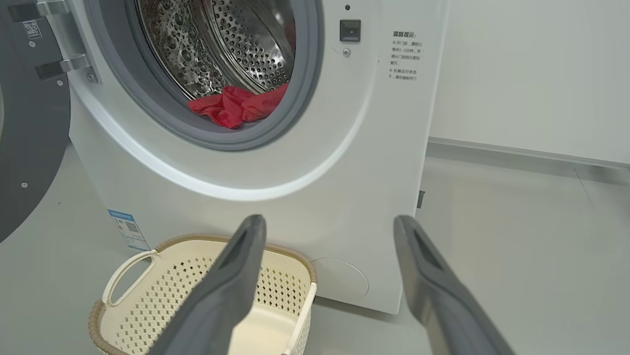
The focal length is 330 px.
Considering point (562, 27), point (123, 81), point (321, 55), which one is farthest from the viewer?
point (562, 27)

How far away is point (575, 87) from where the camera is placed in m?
0.837

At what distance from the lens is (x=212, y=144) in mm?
497

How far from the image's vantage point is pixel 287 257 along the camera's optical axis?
52.7 cm

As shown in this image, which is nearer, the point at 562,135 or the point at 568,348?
the point at 568,348

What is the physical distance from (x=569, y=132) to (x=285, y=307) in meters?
0.887

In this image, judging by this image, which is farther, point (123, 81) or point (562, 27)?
point (562, 27)

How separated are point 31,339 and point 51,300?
0.092m

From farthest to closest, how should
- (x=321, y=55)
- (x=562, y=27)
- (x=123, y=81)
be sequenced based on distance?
(x=562, y=27) → (x=123, y=81) → (x=321, y=55)

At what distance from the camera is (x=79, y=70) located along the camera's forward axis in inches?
19.69

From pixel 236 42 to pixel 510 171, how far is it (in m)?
0.880

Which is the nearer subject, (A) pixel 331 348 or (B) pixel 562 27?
(A) pixel 331 348

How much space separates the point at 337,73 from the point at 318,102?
0.043 metres

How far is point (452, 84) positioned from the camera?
0.936 meters

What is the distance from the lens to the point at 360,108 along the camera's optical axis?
1.316ft

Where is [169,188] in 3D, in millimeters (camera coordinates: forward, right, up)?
(552, -246, -19)

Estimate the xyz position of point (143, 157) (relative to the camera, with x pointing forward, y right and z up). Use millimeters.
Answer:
(542, -284, 33)

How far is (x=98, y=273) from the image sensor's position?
0.686 m

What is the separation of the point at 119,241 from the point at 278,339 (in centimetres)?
49.2

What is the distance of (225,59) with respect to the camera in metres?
0.822

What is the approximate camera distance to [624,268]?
654 millimetres

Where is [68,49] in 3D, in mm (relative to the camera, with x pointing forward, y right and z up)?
(481, -353, 183)

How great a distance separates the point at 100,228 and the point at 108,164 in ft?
1.150
